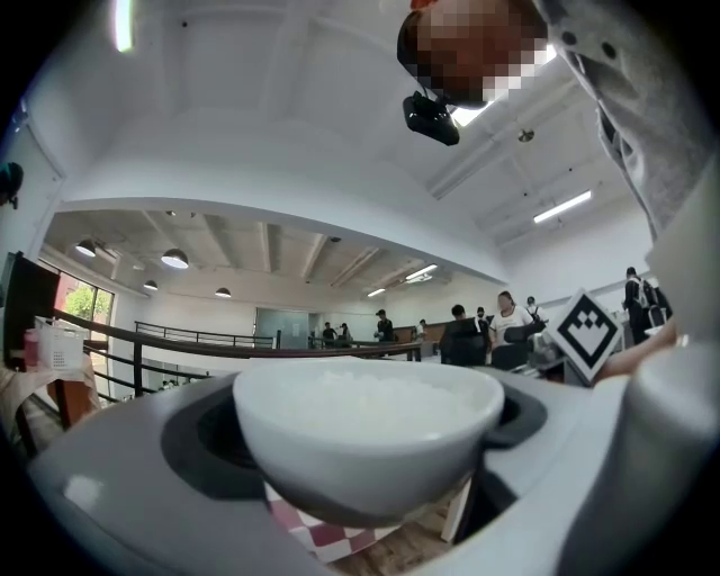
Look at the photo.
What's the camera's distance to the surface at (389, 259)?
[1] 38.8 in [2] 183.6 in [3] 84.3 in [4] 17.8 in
2
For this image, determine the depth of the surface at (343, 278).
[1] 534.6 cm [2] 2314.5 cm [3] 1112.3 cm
1
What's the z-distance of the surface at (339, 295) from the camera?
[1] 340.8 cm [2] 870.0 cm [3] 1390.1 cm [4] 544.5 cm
4
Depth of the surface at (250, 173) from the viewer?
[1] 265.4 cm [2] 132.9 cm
2
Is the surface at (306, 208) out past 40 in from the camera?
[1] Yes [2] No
1
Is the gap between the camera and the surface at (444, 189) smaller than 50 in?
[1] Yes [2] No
2
